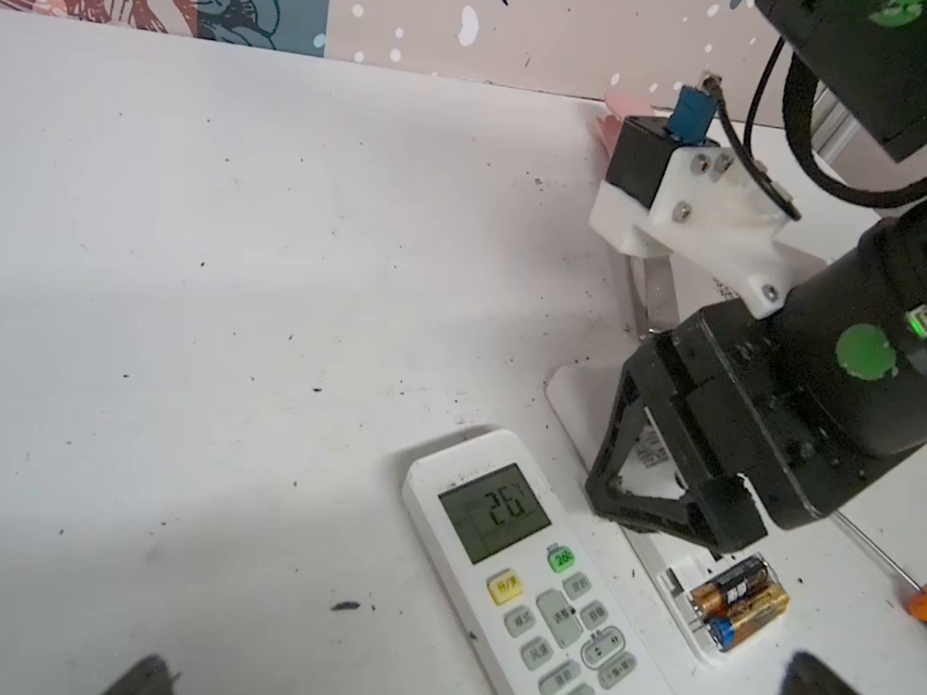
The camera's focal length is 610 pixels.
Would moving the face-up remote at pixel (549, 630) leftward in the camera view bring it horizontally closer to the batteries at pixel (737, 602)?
no
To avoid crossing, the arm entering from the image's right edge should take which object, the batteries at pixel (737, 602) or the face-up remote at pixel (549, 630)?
the batteries
